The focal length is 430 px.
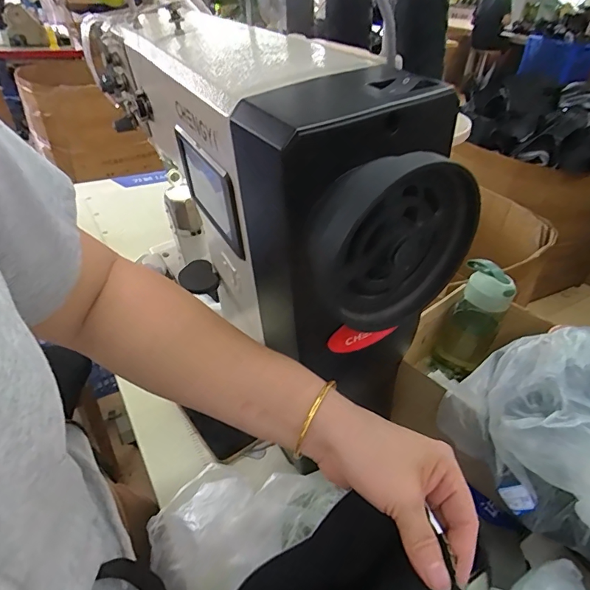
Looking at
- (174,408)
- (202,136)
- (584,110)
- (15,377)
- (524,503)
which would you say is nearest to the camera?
(15,377)

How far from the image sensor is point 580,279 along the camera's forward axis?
7.586 feet

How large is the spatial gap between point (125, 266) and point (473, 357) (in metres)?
0.548

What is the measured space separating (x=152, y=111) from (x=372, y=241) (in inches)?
15.25

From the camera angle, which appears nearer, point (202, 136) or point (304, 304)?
point (304, 304)

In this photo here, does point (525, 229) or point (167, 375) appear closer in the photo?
point (167, 375)

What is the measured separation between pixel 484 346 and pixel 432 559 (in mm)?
440

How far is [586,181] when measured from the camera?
6.423ft

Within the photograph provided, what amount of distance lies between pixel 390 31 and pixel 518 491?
1.351 ft

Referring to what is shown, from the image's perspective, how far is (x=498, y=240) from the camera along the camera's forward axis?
1488 mm

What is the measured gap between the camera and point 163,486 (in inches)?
20.14

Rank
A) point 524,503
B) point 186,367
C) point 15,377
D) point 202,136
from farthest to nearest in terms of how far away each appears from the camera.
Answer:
point 524,503, point 202,136, point 186,367, point 15,377

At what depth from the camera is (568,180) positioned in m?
2.006

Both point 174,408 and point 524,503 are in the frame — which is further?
point 174,408

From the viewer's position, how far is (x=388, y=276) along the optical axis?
0.274 meters

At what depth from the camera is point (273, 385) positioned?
0.300m

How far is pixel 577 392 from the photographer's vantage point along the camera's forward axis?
0.404m

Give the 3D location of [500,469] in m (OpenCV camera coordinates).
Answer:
(0.201, 0.171, 0.421)

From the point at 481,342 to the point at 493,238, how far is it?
983 mm

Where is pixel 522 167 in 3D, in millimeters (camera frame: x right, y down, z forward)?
(1045, -584, 1999)

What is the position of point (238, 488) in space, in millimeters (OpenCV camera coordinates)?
(-57, 195, 430)

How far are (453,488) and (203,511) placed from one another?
0.231m

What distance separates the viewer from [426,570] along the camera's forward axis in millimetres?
262
